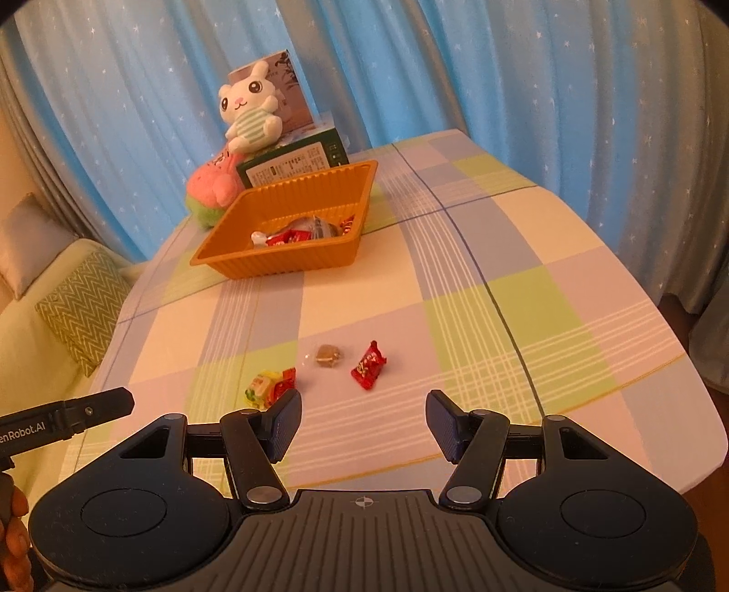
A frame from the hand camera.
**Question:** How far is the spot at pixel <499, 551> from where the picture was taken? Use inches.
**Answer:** It's about 1.6 inches away.

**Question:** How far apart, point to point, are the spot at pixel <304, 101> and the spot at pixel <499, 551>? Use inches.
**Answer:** Best guess: 30.4 inches.

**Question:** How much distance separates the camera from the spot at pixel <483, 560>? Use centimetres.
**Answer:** Approximately 4.0 centimetres.

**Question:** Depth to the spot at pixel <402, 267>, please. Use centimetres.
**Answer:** Looks like 42.1 centimetres.

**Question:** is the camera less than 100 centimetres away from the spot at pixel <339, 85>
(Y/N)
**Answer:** Y.

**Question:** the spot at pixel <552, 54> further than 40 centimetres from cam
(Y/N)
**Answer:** Y.

